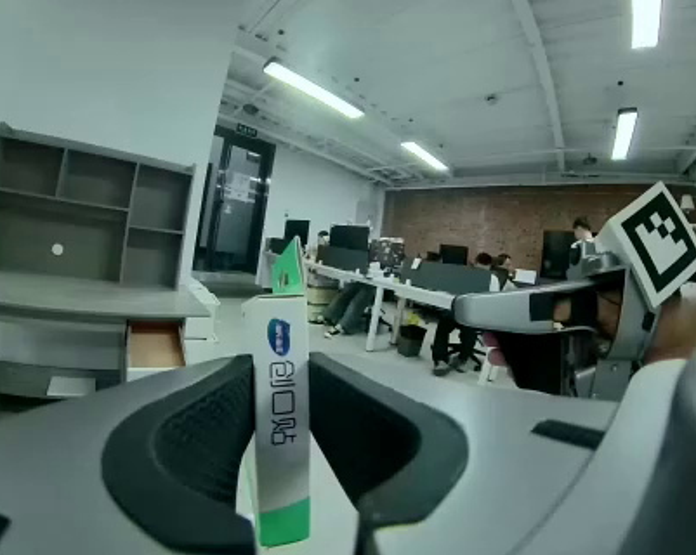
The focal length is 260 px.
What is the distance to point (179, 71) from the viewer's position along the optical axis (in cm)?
86.0

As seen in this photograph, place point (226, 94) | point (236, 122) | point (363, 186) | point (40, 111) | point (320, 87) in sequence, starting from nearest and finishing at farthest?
1. point (40, 111)
2. point (320, 87)
3. point (226, 94)
4. point (236, 122)
5. point (363, 186)

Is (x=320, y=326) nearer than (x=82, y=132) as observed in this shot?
No

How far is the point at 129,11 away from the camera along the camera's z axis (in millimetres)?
557

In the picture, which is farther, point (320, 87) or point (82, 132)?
point (320, 87)

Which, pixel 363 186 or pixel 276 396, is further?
pixel 363 186

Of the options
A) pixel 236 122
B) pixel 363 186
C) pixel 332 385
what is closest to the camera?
pixel 332 385

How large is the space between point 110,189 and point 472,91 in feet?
11.094

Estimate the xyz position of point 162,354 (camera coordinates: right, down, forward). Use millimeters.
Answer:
(-615, 295, 752)

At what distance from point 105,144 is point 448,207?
18.183 feet

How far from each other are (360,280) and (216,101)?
2.171 m

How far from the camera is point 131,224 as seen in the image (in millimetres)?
836

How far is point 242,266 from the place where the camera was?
13.480 ft

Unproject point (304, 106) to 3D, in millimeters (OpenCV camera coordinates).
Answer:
(-472, -2259, 2999)

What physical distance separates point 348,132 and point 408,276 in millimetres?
2566

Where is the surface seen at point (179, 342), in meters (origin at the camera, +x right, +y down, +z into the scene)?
(-0.585, 0.259, 0.815)

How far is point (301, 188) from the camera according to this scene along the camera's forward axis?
449.6cm

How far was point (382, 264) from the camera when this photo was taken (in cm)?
296.3

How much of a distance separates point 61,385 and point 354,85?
3495mm

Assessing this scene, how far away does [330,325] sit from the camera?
3368 millimetres

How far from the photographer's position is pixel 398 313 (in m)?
3.160

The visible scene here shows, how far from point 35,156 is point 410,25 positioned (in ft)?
8.706

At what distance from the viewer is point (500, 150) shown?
3.782m
